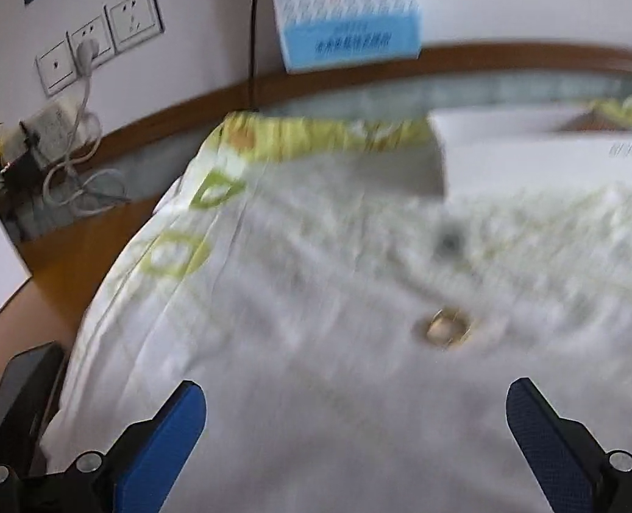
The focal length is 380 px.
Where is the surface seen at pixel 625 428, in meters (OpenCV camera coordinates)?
(0.121, 0.068, 0.099)

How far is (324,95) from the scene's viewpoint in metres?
0.447

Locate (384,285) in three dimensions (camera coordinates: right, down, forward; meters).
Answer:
(0.039, 0.016, 0.213)

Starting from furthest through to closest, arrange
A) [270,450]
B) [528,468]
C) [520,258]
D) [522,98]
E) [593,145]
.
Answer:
[522,98] → [593,145] → [520,258] → [270,450] → [528,468]

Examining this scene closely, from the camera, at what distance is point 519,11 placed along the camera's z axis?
350mm

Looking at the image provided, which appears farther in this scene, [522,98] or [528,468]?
[522,98]

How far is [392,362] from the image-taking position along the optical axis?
167 mm

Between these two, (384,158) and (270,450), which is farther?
(384,158)

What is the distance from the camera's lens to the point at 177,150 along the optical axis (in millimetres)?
504

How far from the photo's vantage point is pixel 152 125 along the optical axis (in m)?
0.478

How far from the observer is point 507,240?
0.711 ft

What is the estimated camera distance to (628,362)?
0.121m

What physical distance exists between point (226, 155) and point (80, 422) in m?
0.311

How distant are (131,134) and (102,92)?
10.0 cm

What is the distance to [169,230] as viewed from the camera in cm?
31.7

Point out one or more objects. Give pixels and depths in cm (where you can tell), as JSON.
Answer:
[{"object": "white open box", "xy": [538, 163], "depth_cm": 24.3}, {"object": "dark phone", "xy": [20, 412]}, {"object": "gold ring", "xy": [447, 328]}]

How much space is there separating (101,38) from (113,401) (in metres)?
0.530

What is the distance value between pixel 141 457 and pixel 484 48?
18.78 inches
